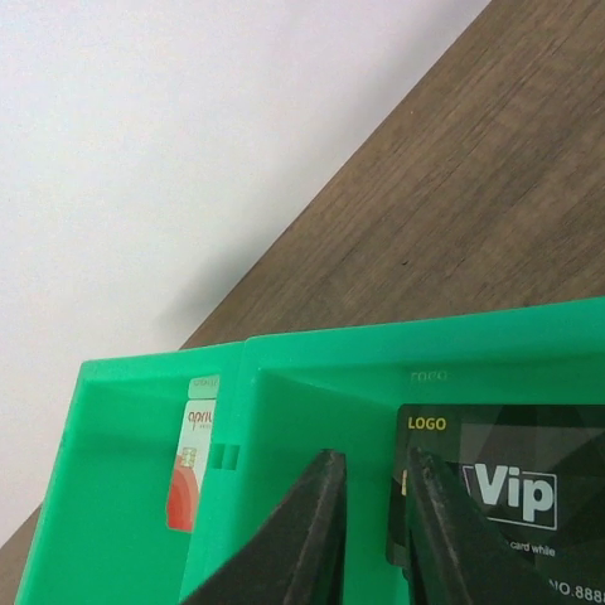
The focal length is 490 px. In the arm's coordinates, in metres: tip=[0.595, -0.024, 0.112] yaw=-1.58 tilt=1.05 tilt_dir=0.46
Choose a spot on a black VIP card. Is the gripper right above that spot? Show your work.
Black VIP card: at (570, 479)
Where the gripper would land: (519, 499)
Gap right in the picture ~ 0.015 m
Gap up in the picture ~ 0.004 m
Picture right, in the arm's axes = (cos(yaw), sin(yaw)) = (cos(-1.58), sin(-1.58)) = (-0.009, -1.000)
Picture up, in the arm's axes = (-sin(yaw), cos(yaw)) = (1.000, -0.009)
Move = gap right * picture right + gap up * picture up = 0.015 * (-0.009, -1.000) + 0.004 * (1.000, -0.009) = (0.004, -0.015) m
Target = tip + move = (0.595, -0.024) + (0.004, -0.015) = (0.599, -0.039) m
Distance to move = sqrt(0.004**2 + (-0.015)**2) = 0.016 m
Lined up (within 0.02 m)? 0.016 < 0.02, so yes
